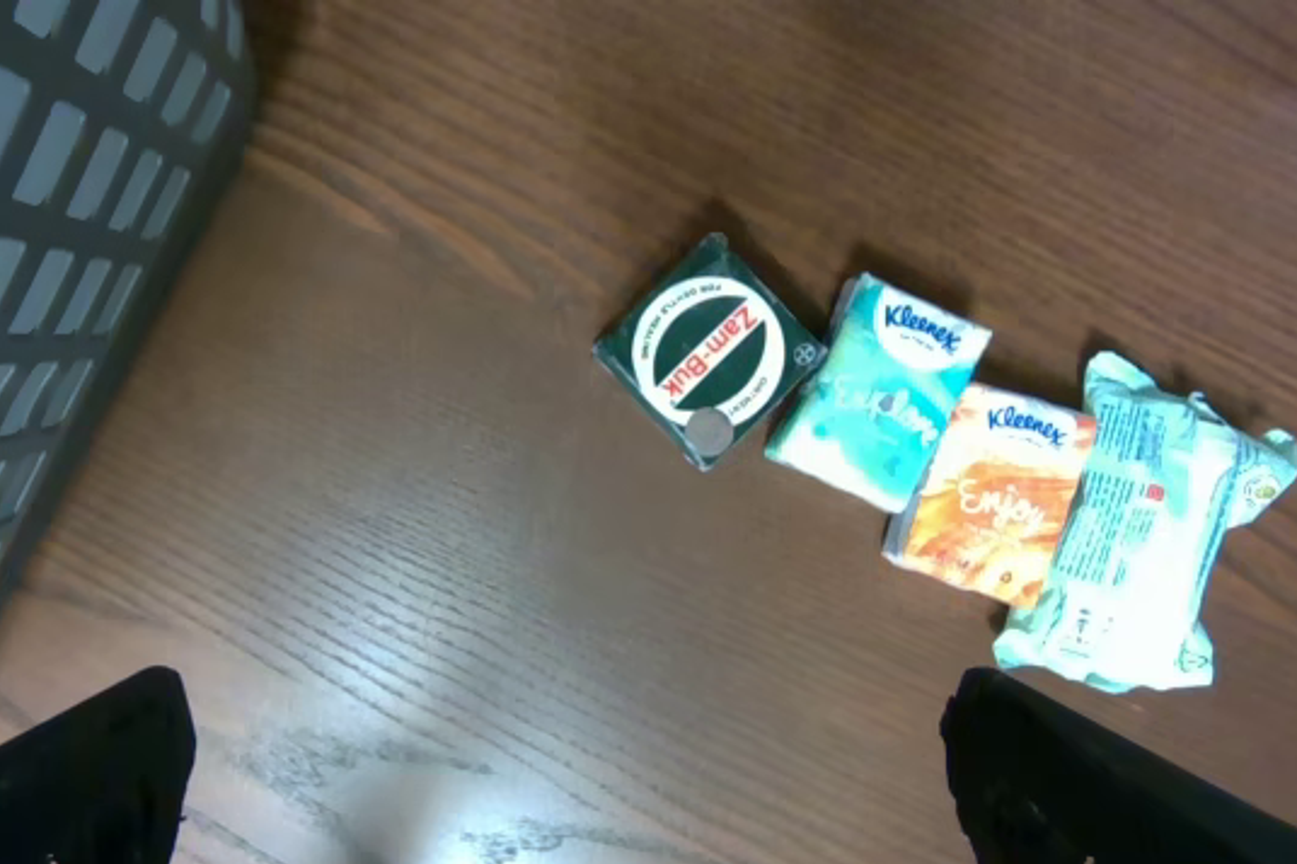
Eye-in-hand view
the teal tissue pack at (857, 436) estimated length (cm) ... 7.3
estimated width of the teal tissue pack at (857, 436) (cm) ... 4.9
